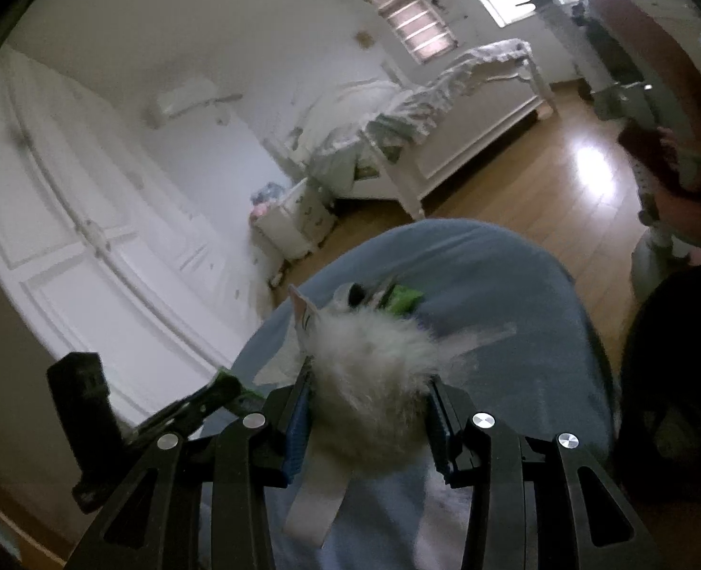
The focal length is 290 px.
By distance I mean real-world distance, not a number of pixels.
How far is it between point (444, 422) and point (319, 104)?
379.5 cm

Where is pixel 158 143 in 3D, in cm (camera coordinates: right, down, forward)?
(-182.9, -134.5, 209.9)

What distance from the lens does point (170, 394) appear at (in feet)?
1.998

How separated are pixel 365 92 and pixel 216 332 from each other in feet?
11.287

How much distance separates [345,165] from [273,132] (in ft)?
4.884

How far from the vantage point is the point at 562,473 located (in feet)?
0.159

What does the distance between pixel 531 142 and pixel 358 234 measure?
61.76 inches

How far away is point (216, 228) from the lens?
243.8 cm

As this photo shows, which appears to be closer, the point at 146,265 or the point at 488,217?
the point at 146,265

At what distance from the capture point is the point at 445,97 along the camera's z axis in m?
1.493

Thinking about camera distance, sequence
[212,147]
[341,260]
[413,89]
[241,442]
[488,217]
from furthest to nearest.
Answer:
[413,89]
[212,147]
[488,217]
[341,260]
[241,442]

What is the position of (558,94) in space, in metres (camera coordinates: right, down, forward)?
(2.143, -2.043, 2.003)

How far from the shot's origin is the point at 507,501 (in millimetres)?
45

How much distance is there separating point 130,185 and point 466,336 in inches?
66.08

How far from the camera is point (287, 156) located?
3.220 metres

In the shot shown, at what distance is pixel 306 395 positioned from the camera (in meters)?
0.099

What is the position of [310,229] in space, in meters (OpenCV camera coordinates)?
(-0.388, -0.539, 2.805)

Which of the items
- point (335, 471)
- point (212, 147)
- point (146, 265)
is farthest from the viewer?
point (212, 147)

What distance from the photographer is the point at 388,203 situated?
2.449m

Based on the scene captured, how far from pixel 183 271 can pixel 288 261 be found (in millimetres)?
1790

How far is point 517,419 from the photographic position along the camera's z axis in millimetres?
160

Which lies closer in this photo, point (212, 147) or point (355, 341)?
point (355, 341)

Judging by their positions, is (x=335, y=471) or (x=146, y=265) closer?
(x=335, y=471)
